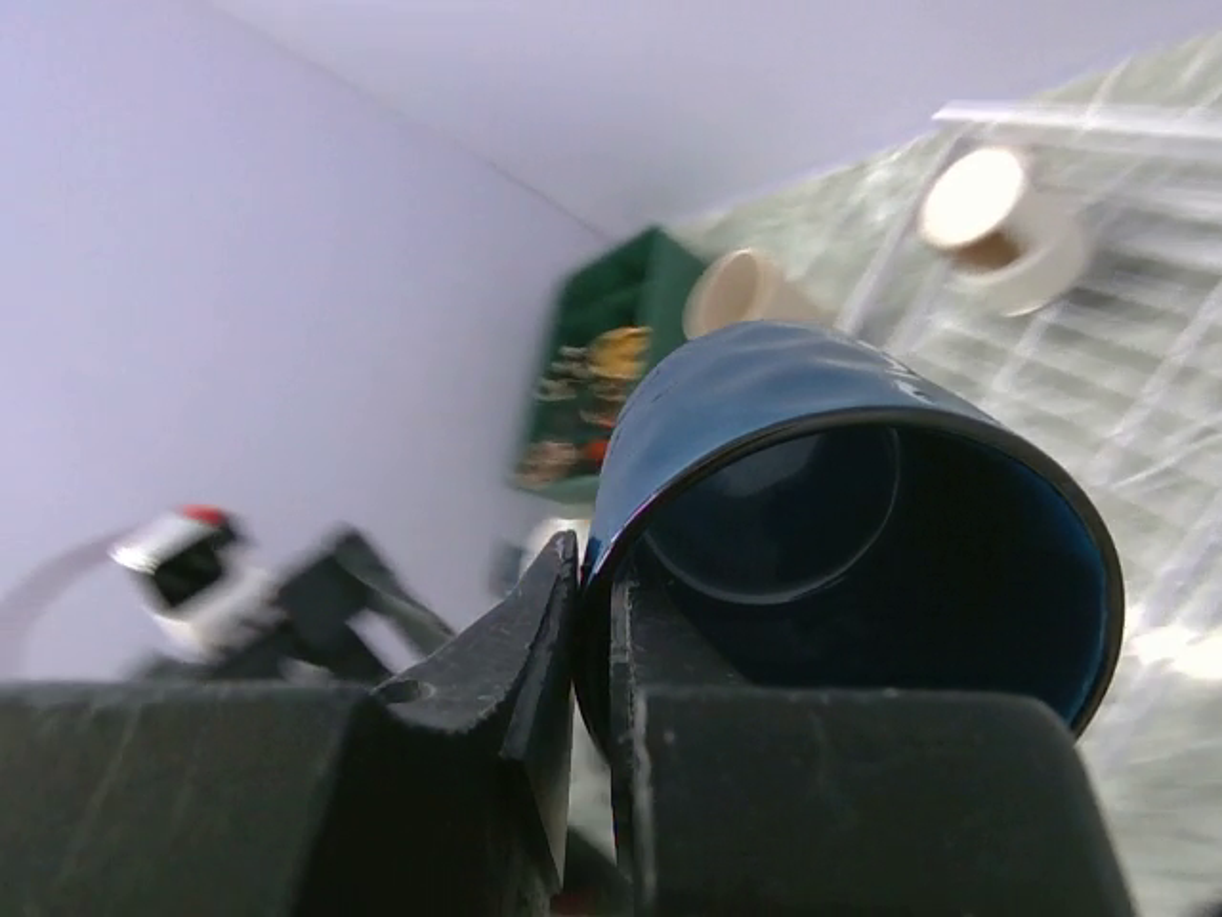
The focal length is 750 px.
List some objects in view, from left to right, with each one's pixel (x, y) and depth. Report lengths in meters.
green box: [648, 279]; 0.923 m
beige cup: [743, 285]; 0.648 m
white dish rack: [1119, 381]; 0.470 m

